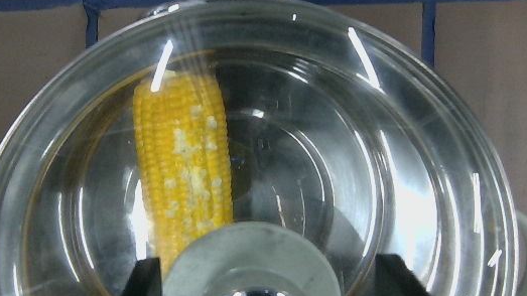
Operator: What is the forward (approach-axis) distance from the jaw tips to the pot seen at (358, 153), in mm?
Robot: About 137 mm
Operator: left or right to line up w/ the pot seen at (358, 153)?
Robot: Right
